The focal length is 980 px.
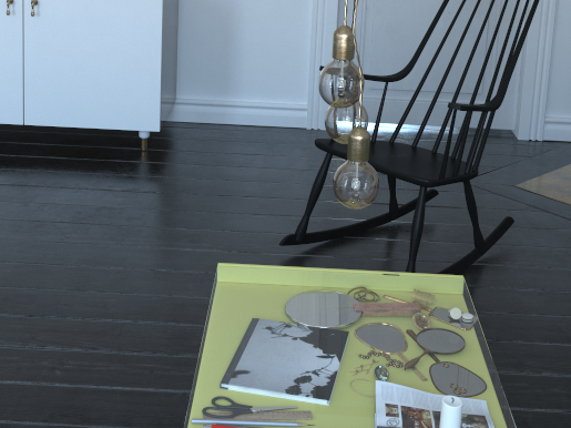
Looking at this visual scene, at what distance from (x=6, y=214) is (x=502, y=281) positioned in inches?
71.1

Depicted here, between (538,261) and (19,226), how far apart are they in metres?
1.85

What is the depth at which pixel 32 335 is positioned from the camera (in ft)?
9.55

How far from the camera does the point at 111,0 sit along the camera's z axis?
4.09 m

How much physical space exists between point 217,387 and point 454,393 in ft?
8.87

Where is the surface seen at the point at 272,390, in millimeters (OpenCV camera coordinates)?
(-131, 1709, 10209)

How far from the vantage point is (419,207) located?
10.3 feet

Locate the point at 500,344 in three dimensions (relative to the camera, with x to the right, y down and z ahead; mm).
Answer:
(629, 371, 2986)

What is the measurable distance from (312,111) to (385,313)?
6216 millimetres

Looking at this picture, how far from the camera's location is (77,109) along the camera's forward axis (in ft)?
14.0

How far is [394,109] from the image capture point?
4.88 metres

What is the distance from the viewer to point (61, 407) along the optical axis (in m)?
2.60

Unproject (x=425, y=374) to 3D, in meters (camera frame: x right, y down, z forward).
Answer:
(1.49, 1.66, 10.92)

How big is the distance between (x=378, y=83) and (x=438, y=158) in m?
1.43

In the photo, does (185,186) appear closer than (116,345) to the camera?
No

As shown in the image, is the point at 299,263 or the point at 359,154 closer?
the point at 359,154

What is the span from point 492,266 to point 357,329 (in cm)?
723

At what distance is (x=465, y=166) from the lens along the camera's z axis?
3403mm

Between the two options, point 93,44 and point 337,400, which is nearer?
point 93,44

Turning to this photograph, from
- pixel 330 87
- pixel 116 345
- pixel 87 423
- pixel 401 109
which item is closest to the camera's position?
pixel 330 87

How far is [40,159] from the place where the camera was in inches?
168

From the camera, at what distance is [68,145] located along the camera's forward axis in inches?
175

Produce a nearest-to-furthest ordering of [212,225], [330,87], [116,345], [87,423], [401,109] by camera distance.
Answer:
[330,87] < [87,423] < [116,345] < [212,225] < [401,109]
